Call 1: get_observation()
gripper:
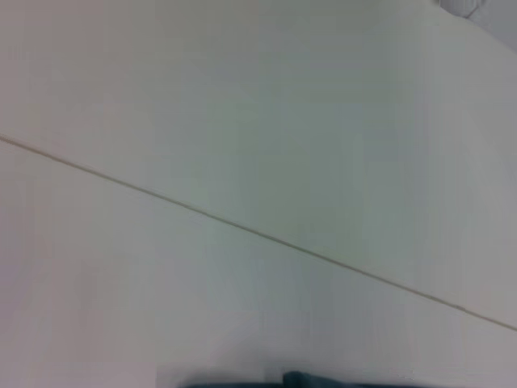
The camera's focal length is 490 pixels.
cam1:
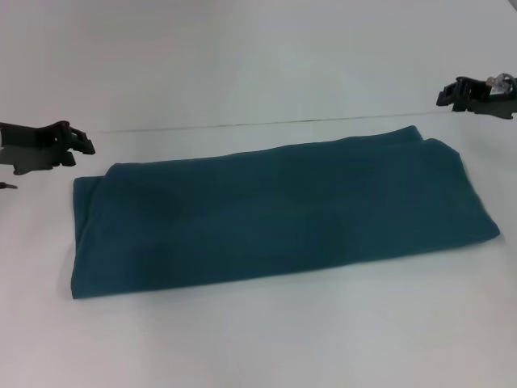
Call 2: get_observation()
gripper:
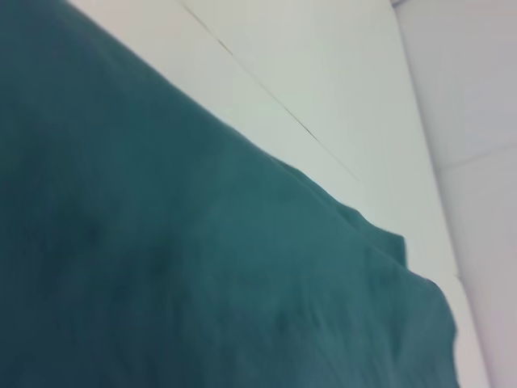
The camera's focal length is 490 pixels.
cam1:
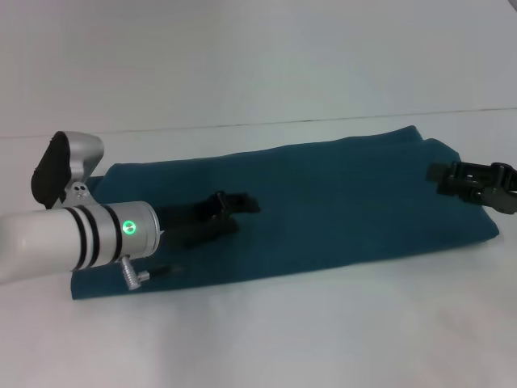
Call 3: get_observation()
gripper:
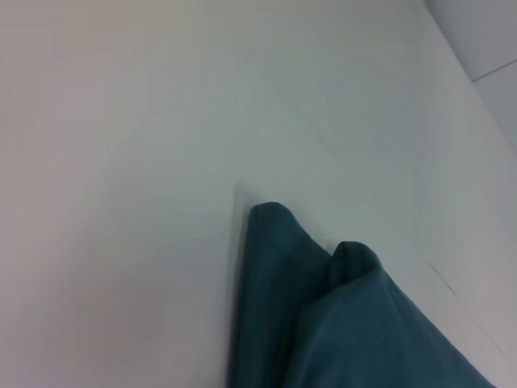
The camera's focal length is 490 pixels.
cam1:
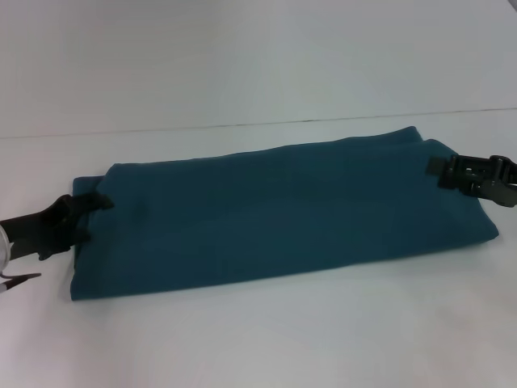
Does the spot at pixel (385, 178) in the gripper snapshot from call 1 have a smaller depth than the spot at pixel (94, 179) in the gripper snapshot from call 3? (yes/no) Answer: no
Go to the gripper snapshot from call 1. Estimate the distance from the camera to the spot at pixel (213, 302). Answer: approx. 11.6 inches
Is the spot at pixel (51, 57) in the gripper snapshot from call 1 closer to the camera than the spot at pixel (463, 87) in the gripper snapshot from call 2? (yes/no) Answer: yes
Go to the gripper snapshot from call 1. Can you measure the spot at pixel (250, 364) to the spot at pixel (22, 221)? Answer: approx. 5.9 inches
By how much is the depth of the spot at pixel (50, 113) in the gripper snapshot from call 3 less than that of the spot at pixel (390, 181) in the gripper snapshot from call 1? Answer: 11.4 inches
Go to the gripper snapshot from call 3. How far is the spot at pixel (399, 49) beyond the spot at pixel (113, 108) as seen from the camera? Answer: approx. 15.4 inches
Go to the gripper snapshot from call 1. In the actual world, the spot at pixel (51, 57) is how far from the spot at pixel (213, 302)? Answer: approx. 7.6 inches
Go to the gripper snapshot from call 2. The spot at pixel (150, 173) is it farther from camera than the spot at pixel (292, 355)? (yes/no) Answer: no
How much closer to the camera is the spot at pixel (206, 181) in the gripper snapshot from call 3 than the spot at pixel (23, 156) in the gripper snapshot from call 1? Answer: 2.2 inches
